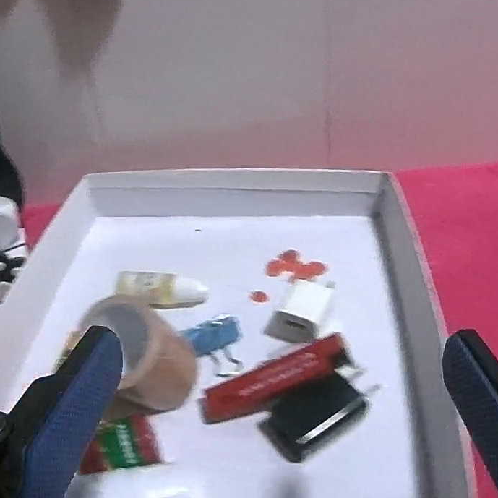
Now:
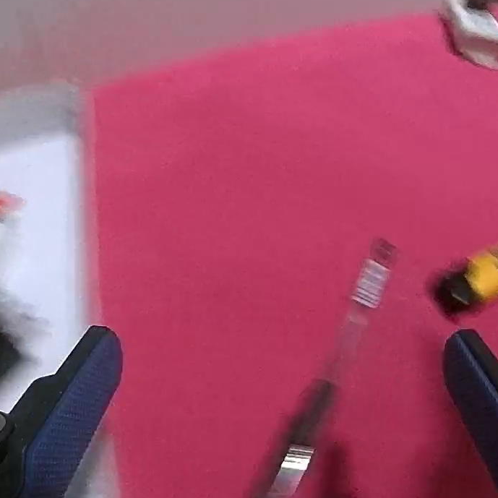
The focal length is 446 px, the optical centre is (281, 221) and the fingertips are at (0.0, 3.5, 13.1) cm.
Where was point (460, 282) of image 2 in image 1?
out of view
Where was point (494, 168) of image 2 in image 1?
out of view
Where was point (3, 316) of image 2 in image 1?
[355, 379]
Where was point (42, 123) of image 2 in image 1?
[341, 200]
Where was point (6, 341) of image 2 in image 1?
[360, 401]
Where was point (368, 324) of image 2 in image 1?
out of view
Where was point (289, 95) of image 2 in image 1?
out of view
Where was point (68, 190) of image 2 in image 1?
[383, 270]
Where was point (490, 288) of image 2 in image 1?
out of view
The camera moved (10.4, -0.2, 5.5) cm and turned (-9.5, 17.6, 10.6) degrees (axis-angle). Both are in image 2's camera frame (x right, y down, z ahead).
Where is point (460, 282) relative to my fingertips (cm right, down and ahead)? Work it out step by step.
Same point in image 1: out of view, so can't triangulate
Estimated depth ≈ 20.0 cm
Right of the camera ≈ 8.5 cm
Down from the camera ≈ 2.9 cm
From the fingertips = (right, down, depth) - fingertips = (8.5, 2.9, 20.0) - (0.0, 3.5, 13.1) = (8.5, -0.6, 6.9) cm
Would closing now pinch that exact spot? no
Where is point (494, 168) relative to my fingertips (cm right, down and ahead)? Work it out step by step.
Same point in image 1: out of view, so can't triangulate
Estimated depth ≈ 27.9 cm
Right of the camera ≈ 14.6 cm
Down from the camera ≈ -3.7 cm
From the fingertips = (right, down, depth) - fingertips = (14.6, -3.7, 27.9) - (0.0, 3.5, 13.1) = (14.6, -7.2, 14.8) cm
Would closing now pinch that exact spot? no
